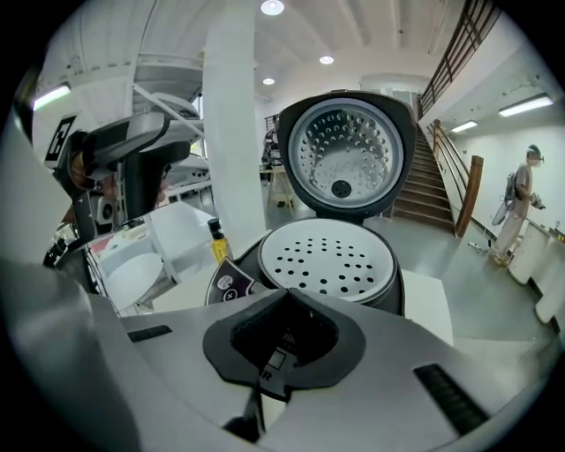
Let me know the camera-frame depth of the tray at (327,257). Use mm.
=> approx. 264 millimetres
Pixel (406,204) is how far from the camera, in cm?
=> approx. 187.5 centimetres
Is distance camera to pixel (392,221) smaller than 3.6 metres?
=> yes
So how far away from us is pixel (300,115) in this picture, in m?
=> approx. 0.235 metres
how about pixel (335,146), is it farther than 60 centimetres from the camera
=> no
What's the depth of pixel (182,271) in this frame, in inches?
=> approx. 32.6 inches
